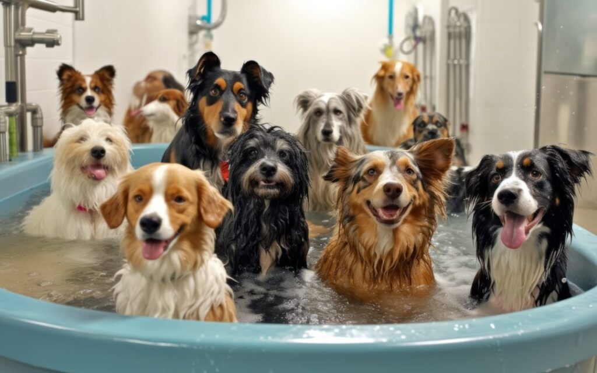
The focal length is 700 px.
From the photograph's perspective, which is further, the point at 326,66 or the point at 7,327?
the point at 326,66

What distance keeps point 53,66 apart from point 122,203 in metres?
4.02

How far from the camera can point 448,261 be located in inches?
114

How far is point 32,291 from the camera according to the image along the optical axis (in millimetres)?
2291

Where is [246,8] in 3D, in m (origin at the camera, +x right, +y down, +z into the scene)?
(-0.66, -2.29, 9.01)

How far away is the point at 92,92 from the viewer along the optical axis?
4770 millimetres

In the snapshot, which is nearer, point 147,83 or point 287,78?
point 147,83

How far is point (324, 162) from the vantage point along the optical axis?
3.88 m

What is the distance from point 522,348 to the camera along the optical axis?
5.04ft

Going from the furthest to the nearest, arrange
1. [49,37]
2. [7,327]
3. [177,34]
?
[177,34], [49,37], [7,327]

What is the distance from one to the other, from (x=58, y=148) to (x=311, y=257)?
3.86ft

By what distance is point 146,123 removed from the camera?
17.7ft

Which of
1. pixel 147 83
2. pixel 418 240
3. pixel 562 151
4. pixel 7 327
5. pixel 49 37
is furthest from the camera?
pixel 147 83

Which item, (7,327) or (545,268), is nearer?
(7,327)

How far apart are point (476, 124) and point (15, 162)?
4.22 m

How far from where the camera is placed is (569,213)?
2.06 m

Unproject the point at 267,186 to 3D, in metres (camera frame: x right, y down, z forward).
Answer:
(-0.11, 0.00, 2.44)

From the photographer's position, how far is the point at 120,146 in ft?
9.77

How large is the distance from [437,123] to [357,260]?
2671mm

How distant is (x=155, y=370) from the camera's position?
58.7 inches

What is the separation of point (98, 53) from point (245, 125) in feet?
12.1

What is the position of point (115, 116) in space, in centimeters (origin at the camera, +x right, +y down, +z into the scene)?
(-165, -63, 633)

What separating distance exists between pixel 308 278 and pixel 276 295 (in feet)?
0.78
